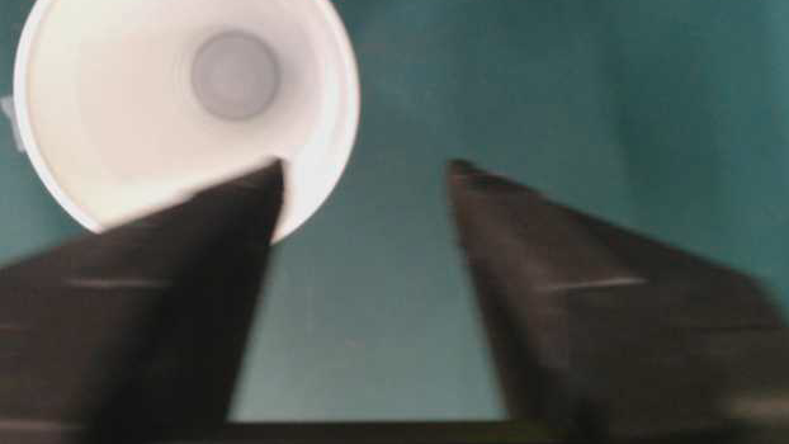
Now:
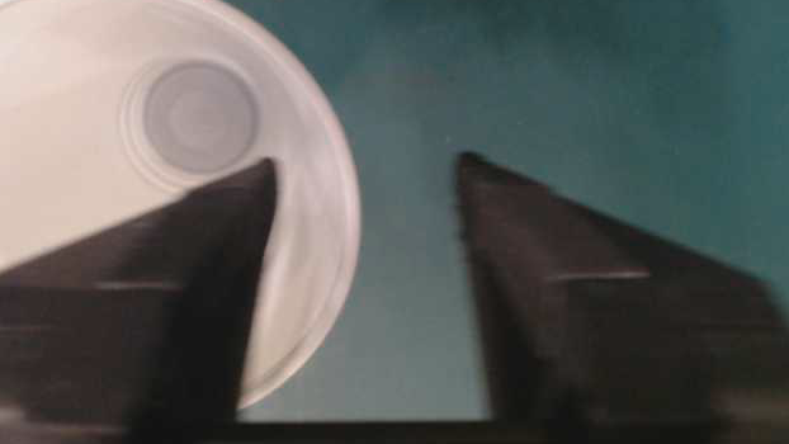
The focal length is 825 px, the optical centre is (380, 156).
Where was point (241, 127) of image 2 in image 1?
[267, 85]
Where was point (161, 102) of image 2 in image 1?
[206, 64]
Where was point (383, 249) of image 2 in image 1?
[375, 188]
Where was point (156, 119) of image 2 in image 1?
[201, 78]
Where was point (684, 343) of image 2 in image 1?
on the gripper
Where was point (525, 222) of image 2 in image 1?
on the gripper
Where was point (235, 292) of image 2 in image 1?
on the gripper
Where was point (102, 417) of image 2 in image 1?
on the gripper
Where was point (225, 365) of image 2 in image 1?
on the gripper
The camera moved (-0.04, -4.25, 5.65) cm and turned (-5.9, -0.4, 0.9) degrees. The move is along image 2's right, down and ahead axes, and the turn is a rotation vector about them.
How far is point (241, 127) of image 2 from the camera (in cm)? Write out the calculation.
Same point in image 1: (267, 85)
Lens distortion: small
Corrected for the turn = (267, 85) rotated by (5.9, 0.4, -0.9) degrees = (270, 0)
Shift in y = 0 - 127 = -127 px
Pixels from centre = 0 - 156 = -156 px
Depth = (focal length × move down - pixels from centre × move ahead) / shift = (825 × (-4.25) - (-156) × 5.65) / (-127) = (-3506.25 - (-881.4)) / (-127) = -2624.85 / (-127) = 20.7 cm
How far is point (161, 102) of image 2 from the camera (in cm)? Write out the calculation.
Same point in image 1: (206, 64)
Lens distortion: small
Corrected for the turn = (206, 64) rotated by (5.9, 0.4, -0.9) degrees = (207, -20)
Shift in y = -20 - 102 = -122 px
Pixels from centre = -20 - 156 = -176 px
Depth = (focal length × move down - pixels from centre × move ahead) / shift = (825 × (-4.25) - (-176) × 5.65) / (-122) = (-3506.25 - (-994.4)) / (-122) = -2511.85 / (-122) = 20.6 cm
